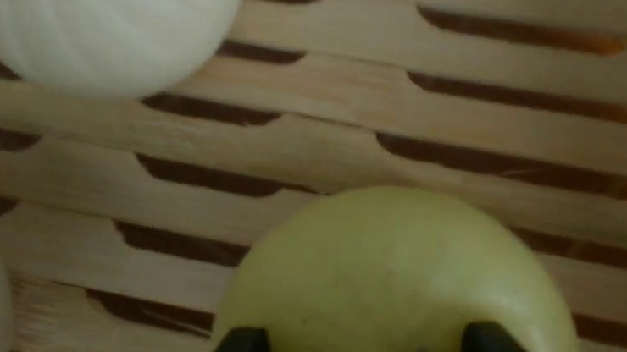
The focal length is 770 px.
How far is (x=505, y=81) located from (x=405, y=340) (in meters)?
0.073

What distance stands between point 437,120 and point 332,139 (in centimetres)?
2.3

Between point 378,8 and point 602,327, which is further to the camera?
point 378,8

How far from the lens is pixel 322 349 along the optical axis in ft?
0.372

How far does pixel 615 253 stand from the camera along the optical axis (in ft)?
0.496

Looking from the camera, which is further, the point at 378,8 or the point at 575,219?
the point at 378,8

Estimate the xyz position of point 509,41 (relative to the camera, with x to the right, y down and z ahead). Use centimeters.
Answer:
(4.2, -2.9, 16.6)

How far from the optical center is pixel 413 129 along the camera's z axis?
0.164 metres

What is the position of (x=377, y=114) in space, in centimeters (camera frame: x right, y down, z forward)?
(1.4, -1.3, 16.8)

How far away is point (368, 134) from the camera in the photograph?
165 millimetres

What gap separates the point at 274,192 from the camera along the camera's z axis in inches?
6.39

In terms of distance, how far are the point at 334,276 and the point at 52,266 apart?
3.11 inches

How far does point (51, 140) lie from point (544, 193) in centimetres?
10.7

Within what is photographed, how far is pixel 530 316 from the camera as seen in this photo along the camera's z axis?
11.3cm

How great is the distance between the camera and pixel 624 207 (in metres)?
0.152

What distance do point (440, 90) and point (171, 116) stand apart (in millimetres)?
59

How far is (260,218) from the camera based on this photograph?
0.161m

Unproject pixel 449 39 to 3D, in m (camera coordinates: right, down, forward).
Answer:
(0.030, -0.030, 0.169)

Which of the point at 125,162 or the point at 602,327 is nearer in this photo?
the point at 602,327

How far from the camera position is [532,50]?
0.164 m

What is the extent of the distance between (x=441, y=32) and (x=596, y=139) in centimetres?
4.1
